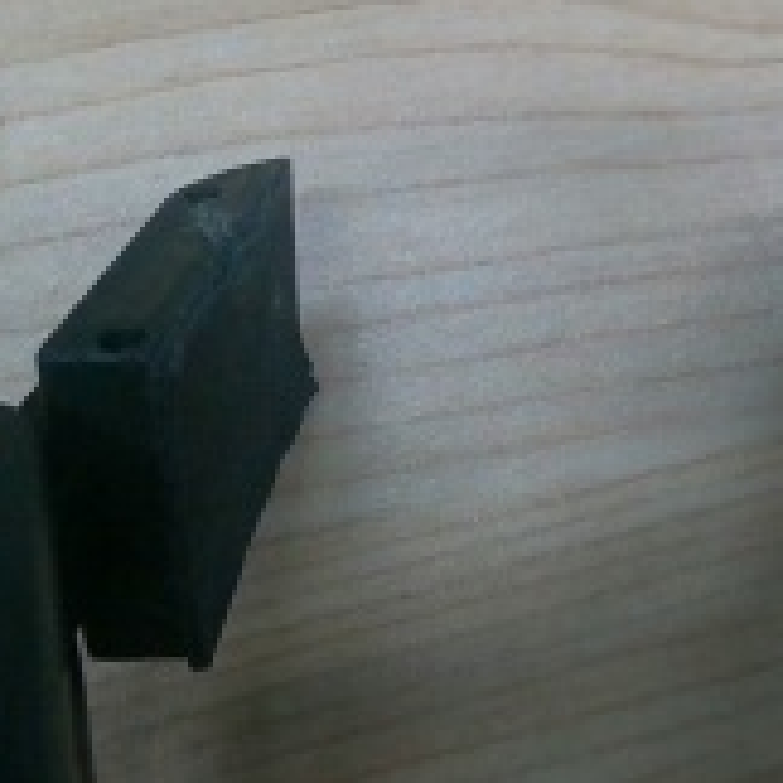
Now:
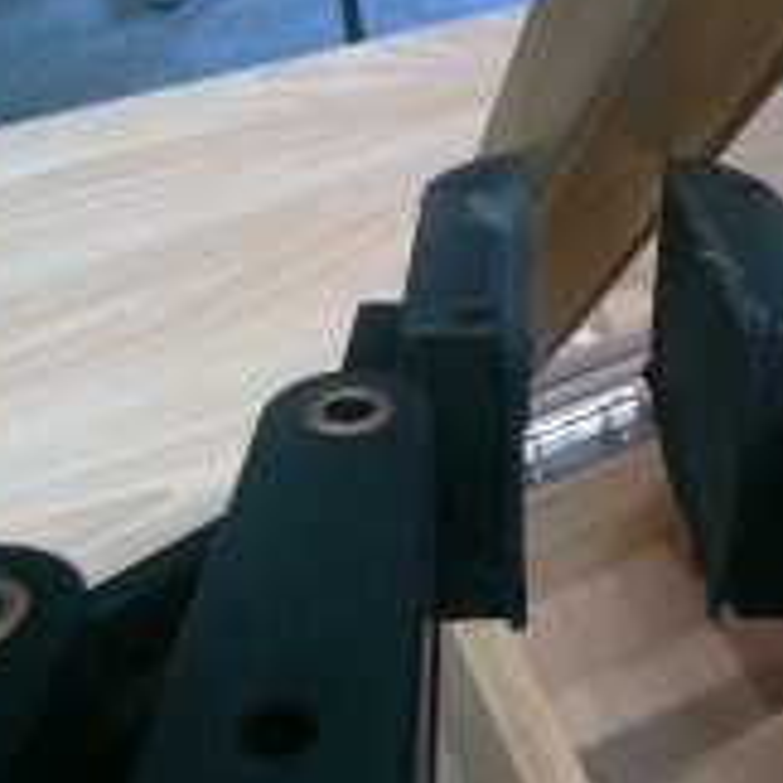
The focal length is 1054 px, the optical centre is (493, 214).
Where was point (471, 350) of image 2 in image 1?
on the gripper
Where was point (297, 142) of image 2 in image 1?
out of view
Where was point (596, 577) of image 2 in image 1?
out of view
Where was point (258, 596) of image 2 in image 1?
on the gripper
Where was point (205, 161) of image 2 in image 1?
out of view
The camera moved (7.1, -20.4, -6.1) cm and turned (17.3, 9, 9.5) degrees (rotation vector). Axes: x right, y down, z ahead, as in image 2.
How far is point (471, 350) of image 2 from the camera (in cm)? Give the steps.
Match in image 1: it moves with the camera, so can't triangulate
Depth ≈ 7.6 cm
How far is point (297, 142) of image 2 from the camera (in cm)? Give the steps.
Match in image 1: out of view, so can't triangulate
Depth ≈ 43.7 cm
